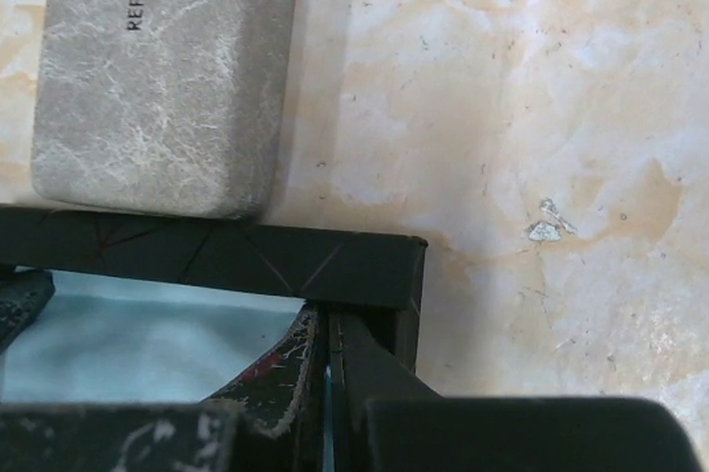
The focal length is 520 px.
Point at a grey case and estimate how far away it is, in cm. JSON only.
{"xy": [170, 7], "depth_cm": 13.8}
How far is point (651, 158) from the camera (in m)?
0.135
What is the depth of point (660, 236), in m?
0.134
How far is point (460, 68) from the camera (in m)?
0.150
